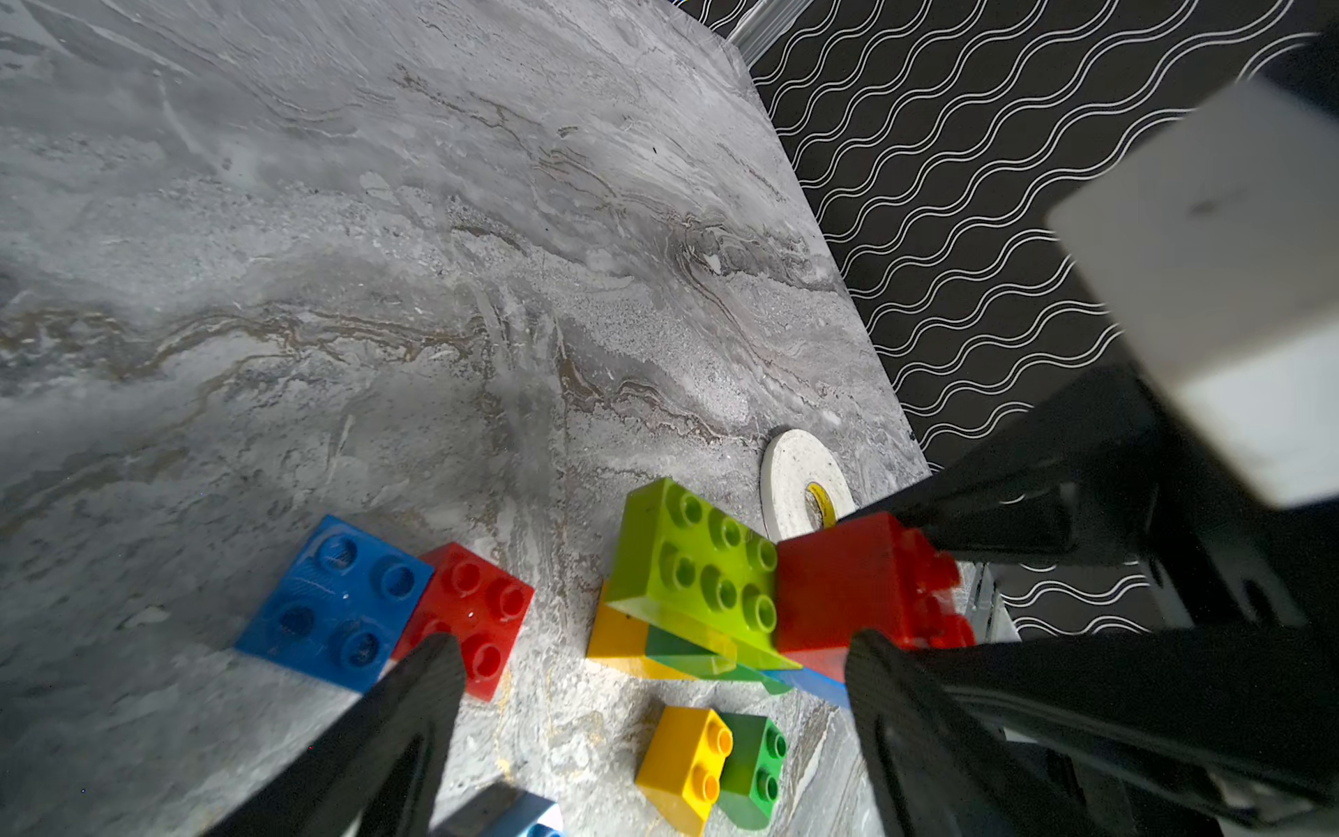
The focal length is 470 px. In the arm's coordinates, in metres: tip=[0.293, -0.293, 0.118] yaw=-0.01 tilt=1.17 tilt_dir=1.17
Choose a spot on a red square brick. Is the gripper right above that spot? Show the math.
Red square brick: pixel (470, 609)
Where the gripper would land: (509, 675)
Error right in the image: about -0.014 m
Error up in the image: about 0.016 m
Image right, in the arm's axes = (cos(yaw), sin(yaw)) = (cos(-0.01), sin(-0.01)) = (1.000, -0.010)
Image up, in the arm's axes = (-sin(yaw), cos(yaw)) = (0.010, 1.000)
Move = error right * image right + error up * image up = -0.014 * (1.000, -0.010) + 0.016 * (0.010, 1.000) = (-0.014, 0.016) m
New position = tip + move = (0.293, -0.293) + (-0.014, 0.016) = (0.279, -0.277) m
Length of the move = sqrt((-0.014)^2 + 0.016^2) = 0.021 m
Lined up (within 0.02 m)? 0.021 >= 0.02, so no
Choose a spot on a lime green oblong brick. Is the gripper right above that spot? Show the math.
Lime green oblong brick: pixel (697, 567)
Where the gripper would land: (509, 675)
Error right in the image: about 0.024 m
Error up in the image: about 0.023 m
Image right, in the arm's axes = (cos(yaw), sin(yaw)) = (cos(-0.01), sin(-0.01)) = (1.000, -0.010)
Image up, in the arm's axes = (-sin(yaw), cos(yaw)) = (0.010, 1.000)
Move = error right * image right + error up * image up = 0.024 * (1.000, -0.010) + 0.023 * (0.010, 1.000) = (0.024, 0.023) m
New position = tip + move = (0.293, -0.293) + (0.024, 0.023) = (0.317, -0.270) m
Length of the move = sqrt(0.024^2 + 0.023^2) = 0.033 m
Lined up (within 0.02 m)? 0.033 >= 0.02, so no
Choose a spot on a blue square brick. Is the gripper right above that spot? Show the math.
Blue square brick: pixel (337, 602)
Where the gripper would land: (509, 675)
Error right in the image: about -0.048 m
Error up in the image: about 0.014 m
Image right, in the arm's axes = (cos(yaw), sin(yaw)) = (cos(-0.01), sin(-0.01)) = (1.000, -0.010)
Image up, in the arm's axes = (-sin(yaw), cos(yaw)) = (0.010, 1.000)
Move = error right * image right + error up * image up = -0.048 * (1.000, -0.010) + 0.014 * (0.010, 1.000) = (-0.048, 0.014) m
New position = tip + move = (0.293, -0.293) + (-0.048, 0.014) = (0.245, -0.279) m
Length of the move = sqrt((-0.048)^2 + 0.014^2) = 0.050 m
Lined up (within 0.02 m)? 0.050 >= 0.02, so no
